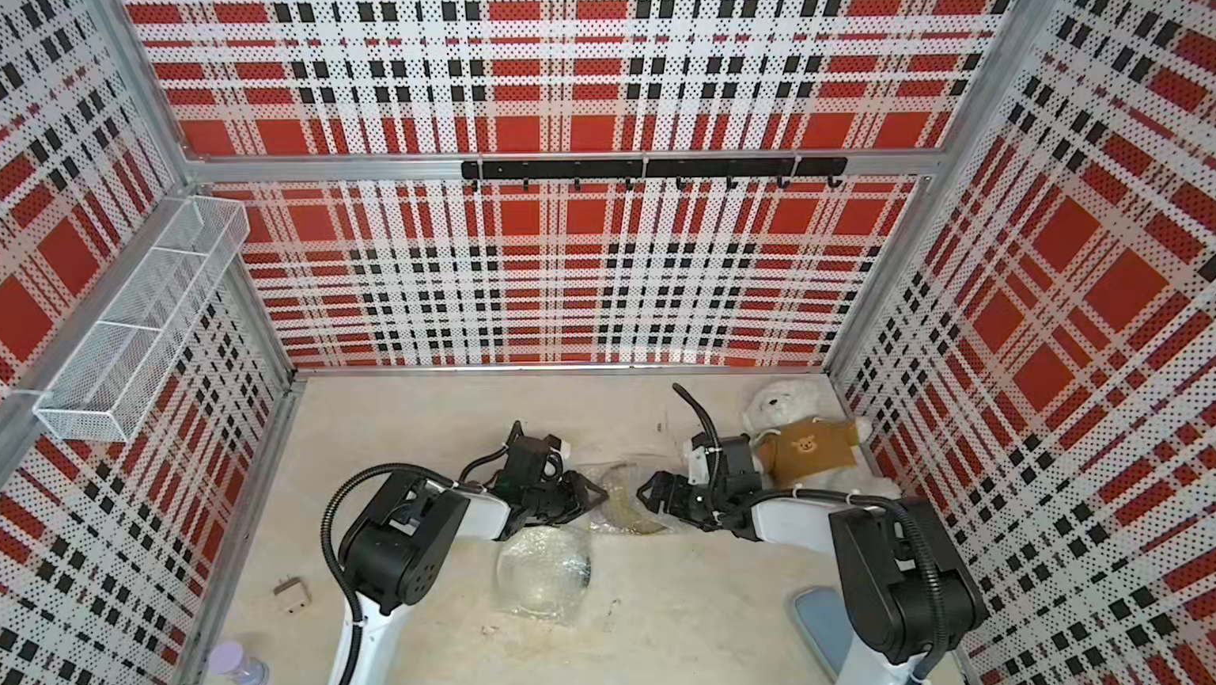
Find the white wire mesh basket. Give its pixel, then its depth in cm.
(100, 392), 69.4 cm
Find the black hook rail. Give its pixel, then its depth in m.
(782, 170), 0.903 m
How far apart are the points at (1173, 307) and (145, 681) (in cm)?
134.2
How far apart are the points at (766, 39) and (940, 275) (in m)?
0.480
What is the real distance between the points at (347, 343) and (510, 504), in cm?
63.2
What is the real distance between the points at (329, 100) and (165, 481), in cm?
62.1
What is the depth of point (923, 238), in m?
0.994
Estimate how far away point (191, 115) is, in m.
0.867
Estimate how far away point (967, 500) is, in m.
0.899
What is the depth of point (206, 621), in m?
0.935
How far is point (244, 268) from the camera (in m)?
1.068
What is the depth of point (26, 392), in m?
0.623
